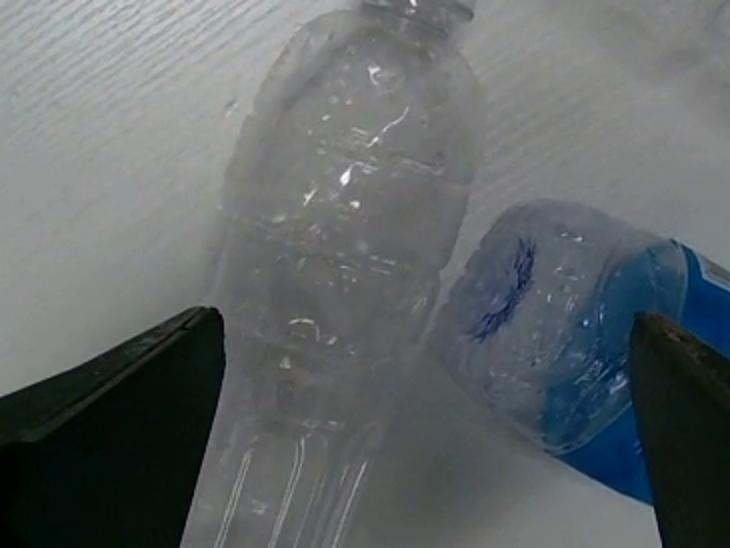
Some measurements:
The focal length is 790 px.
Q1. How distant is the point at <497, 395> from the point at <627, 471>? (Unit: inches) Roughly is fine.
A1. 2 in

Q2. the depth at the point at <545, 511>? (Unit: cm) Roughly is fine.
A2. 28 cm

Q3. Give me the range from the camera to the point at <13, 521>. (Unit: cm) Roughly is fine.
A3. 9 cm

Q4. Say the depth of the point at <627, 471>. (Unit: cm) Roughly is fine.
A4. 23 cm

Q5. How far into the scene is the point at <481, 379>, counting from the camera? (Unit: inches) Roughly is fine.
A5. 9 in

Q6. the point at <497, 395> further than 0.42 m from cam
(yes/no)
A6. no

